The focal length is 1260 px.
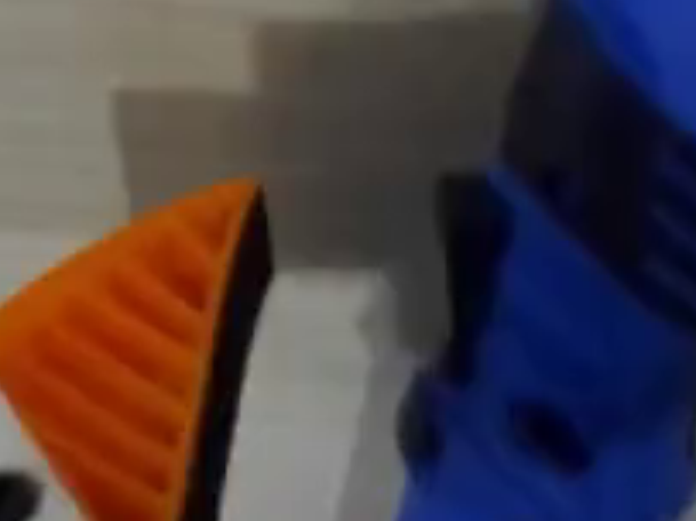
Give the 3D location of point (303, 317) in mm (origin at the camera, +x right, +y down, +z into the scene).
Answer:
(-8, 11, 246)

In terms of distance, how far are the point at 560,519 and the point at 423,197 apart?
0.206 feet

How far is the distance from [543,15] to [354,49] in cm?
3.9

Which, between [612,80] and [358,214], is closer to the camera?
[612,80]

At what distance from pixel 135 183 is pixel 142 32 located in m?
0.029

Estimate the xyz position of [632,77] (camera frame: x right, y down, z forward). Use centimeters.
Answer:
(4.2, -2.7, 17.9)

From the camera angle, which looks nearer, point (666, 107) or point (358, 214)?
point (666, 107)

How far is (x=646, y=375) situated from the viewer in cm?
19.7

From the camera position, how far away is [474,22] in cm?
21.3

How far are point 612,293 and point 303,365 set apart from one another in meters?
0.079

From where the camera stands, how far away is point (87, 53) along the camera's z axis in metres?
0.221

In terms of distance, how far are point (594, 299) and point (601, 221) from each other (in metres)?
0.013

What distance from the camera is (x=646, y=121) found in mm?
180

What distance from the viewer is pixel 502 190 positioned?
19.7 cm

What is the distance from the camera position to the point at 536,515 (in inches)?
8.76

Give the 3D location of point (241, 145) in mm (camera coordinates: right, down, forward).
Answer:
(-18, -21, 228)

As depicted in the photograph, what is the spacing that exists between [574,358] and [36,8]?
0.351ft

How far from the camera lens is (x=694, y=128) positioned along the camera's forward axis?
18.0 centimetres

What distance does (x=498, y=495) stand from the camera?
0.221 m

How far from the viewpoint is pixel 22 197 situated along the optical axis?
0.776 feet
